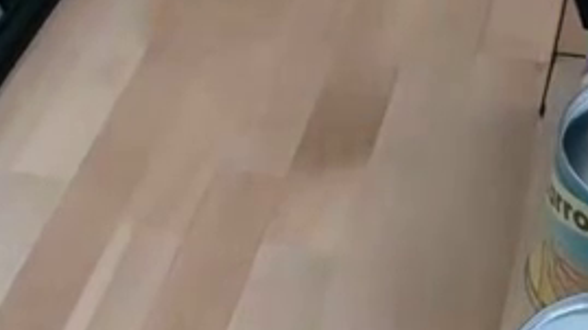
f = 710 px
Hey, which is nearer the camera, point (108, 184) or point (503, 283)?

The nearer one is point (503, 283).

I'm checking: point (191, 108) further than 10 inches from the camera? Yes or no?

Yes.

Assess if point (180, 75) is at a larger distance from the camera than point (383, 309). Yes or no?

Yes.

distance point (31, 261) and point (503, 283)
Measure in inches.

roughly 11.2 inches

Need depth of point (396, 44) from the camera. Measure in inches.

Point (396, 44) sits about 20.0 inches away.

